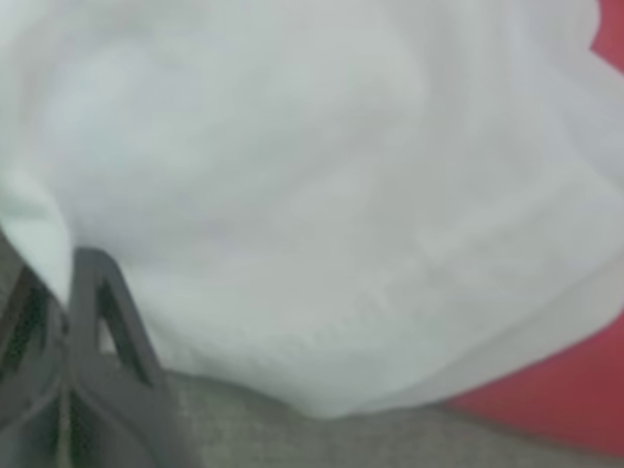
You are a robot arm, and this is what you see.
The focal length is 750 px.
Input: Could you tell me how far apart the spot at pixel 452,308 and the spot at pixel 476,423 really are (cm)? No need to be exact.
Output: Approximately 3 cm.
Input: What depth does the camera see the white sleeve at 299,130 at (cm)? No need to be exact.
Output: 11 cm or so.
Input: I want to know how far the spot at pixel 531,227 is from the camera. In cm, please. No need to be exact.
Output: About 14 cm.
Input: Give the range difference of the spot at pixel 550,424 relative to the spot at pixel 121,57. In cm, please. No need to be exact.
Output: Around 5 cm, I think.
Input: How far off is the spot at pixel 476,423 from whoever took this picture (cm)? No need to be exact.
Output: It's roughly 15 cm from the lens.
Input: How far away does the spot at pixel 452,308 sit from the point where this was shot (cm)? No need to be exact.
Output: Its depth is about 13 cm.
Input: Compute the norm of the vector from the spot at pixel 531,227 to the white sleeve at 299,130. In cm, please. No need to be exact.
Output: Around 4 cm.
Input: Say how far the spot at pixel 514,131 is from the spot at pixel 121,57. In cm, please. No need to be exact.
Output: Approximately 7 cm.
